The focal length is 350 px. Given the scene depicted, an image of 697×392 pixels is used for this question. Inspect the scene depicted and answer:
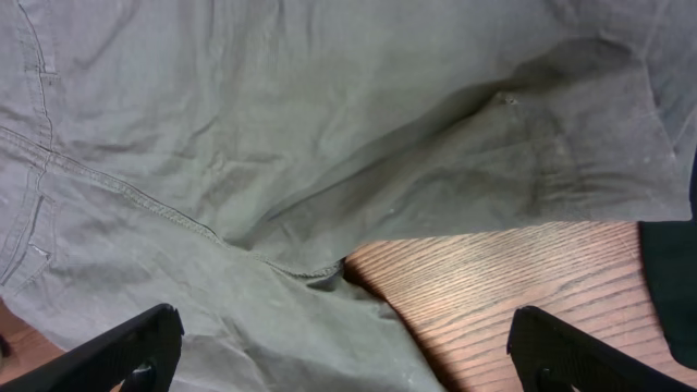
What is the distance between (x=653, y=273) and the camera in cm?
21.1

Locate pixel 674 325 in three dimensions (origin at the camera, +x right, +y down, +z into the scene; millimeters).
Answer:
(204, 81, 218)

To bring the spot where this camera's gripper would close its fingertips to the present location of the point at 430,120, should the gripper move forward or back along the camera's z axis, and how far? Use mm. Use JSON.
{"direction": "forward", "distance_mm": 121}

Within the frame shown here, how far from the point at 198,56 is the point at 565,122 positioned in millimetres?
233

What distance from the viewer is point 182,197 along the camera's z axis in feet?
0.96

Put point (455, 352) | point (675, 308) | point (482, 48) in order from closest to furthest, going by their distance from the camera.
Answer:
point (482, 48) < point (675, 308) < point (455, 352)

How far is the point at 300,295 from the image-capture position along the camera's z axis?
300 millimetres

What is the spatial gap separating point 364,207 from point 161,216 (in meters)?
0.18

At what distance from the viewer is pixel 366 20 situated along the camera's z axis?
0.667 feet

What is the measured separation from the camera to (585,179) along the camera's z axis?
204 mm

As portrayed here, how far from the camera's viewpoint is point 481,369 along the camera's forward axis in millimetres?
280

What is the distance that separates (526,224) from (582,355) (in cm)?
17.3

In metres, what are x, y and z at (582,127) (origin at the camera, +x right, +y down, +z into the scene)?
(0.132, -0.037, 0.195)

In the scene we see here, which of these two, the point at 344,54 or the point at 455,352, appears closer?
the point at 344,54

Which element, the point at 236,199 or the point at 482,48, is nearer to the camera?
the point at 482,48

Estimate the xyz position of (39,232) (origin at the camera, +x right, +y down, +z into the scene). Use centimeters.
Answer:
(-31.6, 3.9, 36.1)

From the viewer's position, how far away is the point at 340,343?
12.18 inches

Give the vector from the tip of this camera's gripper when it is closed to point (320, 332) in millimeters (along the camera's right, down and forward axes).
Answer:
(-21, 87, 216)

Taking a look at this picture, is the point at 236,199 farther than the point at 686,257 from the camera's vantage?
Yes

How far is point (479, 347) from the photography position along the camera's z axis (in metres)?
0.27

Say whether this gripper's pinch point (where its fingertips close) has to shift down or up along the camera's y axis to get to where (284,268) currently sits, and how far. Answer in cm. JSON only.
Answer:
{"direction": "down", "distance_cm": 2.6}

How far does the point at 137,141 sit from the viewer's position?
0.28m

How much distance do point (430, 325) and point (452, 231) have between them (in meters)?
0.09

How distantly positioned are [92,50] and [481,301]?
1.119 feet

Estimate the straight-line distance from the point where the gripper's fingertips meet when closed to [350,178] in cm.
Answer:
15.7

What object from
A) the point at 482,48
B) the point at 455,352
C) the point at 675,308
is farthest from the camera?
the point at 455,352

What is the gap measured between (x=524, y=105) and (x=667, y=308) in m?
0.16
